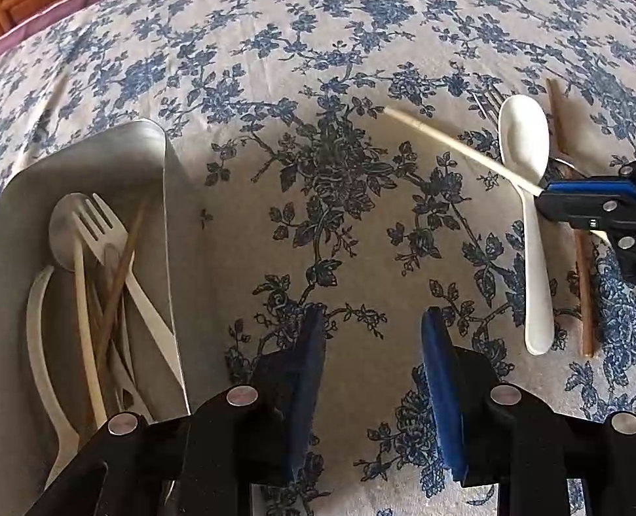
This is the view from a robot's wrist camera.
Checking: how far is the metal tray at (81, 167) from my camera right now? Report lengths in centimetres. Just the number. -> 20.6
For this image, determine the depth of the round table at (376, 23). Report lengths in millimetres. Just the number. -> 301
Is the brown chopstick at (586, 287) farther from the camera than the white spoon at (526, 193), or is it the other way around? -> white spoon
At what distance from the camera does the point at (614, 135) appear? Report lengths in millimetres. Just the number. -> 216
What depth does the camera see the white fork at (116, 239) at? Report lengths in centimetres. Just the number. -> 21.0
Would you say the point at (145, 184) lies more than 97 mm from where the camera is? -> Yep.
